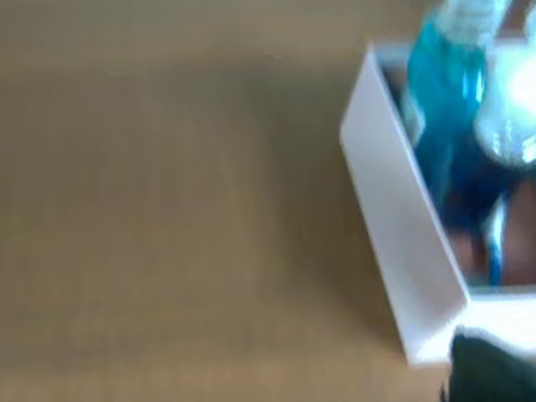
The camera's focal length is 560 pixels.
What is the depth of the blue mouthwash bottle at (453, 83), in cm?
32.0
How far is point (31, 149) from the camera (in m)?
0.452
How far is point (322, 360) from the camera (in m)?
0.350
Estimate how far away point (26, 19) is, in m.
0.555
